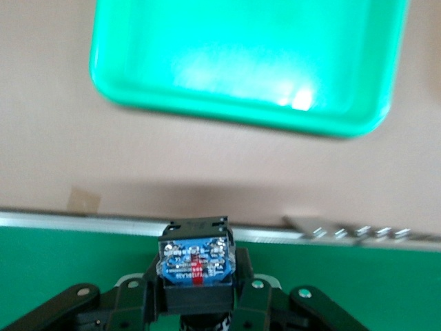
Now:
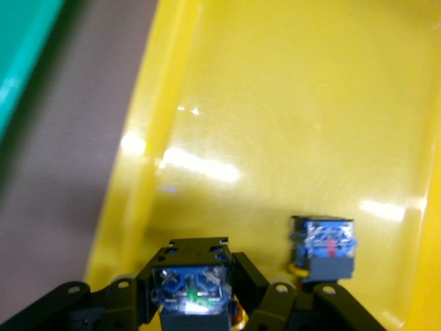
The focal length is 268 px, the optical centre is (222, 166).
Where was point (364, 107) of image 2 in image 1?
out of view
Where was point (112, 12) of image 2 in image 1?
out of view
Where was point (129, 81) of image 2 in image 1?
out of view
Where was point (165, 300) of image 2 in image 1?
moved
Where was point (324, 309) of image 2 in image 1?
on the gripper
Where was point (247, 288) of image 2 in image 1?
on the gripper
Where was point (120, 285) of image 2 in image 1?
on the gripper
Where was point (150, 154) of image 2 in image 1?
out of view
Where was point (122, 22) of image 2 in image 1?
out of view
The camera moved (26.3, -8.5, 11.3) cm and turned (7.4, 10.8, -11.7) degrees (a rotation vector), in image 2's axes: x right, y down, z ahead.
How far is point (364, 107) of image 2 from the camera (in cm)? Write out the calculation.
In image 1: out of view, so can't triangulate
Estimated depth ≈ 21.6 cm
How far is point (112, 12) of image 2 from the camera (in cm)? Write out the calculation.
In image 1: out of view, so can't triangulate
Estimated depth ≈ 18.5 cm
